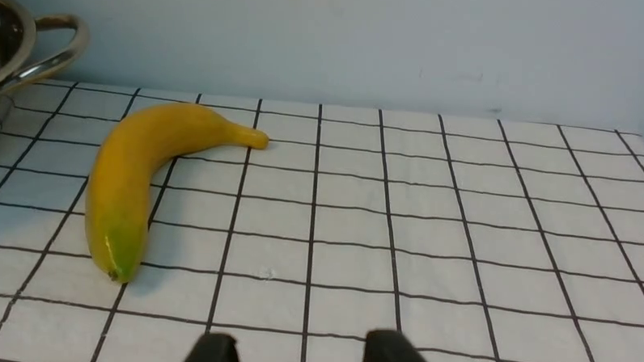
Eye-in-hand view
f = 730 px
- What is the distance between the camera and point column 78, row 299 (millimeters)?
= 368
- camera to point column 259, row 285 distance pls
I need it in millimeters.
= 394
- What is the depth value of point column 442, row 42 (millimeters)?
= 577
- Point column 243, row 106 and point column 108, row 118: distance (millimeters)?
= 107
- How far does the camera sit from point column 74, row 141 (millimeters)?
= 504
